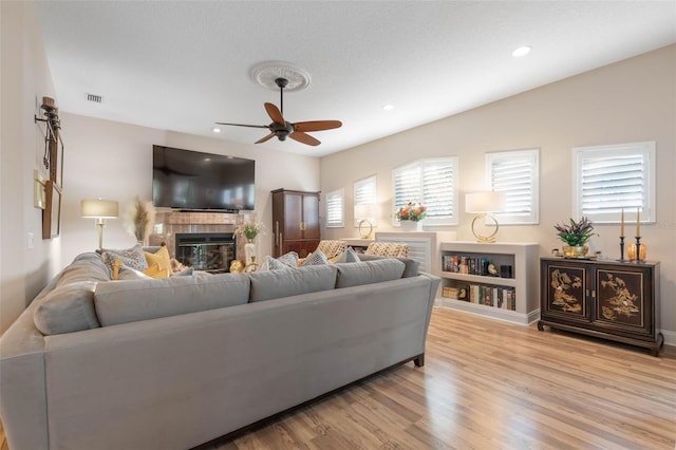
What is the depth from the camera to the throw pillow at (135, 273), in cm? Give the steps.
Edges: (118, 275), (149, 276)
True size across the view ≈ 19.3 cm
Size in pixels = √((149 − 118)² + (276 − 275)²) = 31 px
Focal length ≈ 310 px
Depth = focal length × true size ÷ size in pixels = 310 × 19.3 ÷ 31 = 193.0 cm
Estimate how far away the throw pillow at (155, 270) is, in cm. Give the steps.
Edges: (147, 267), (167, 277)
True size across the view ≈ 19.8 cm
Size in pixels = √((167 − 147)² + (277 − 267)²) = 22 px
Depth = focal length × true size ÷ size in pixels = 310 × 19.8 ÷ 22 = 279.0 cm
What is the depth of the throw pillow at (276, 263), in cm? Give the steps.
Edges: (257, 269), (289, 266)
True size across the view ≈ 23.2 cm
Size in pixels = √((289 − 257)² + (269 − 266)²) = 32 px
Depth = focal length × true size ÷ size in pixels = 310 × 23.2 ÷ 32 = 224.8 cm
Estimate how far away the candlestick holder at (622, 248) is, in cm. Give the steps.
Edges: (622, 235), (622, 261)
True size across the view ≈ 26.2 cm
Size in pixels = 261 − 235 = 26 px
Depth = focal length × true size ÷ size in pixels = 310 × 26.2 ÷ 26 = 312.4 cm
